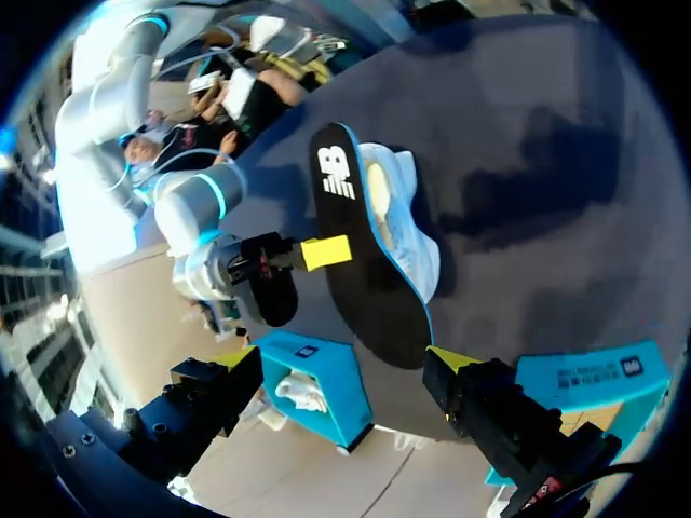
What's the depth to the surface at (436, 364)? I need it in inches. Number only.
3.5
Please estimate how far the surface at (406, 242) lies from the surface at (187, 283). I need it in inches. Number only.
14.1
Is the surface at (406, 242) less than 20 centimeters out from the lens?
No
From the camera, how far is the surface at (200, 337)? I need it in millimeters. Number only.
2012
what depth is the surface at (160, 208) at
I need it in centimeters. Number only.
27.3
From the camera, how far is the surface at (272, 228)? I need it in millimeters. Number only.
653
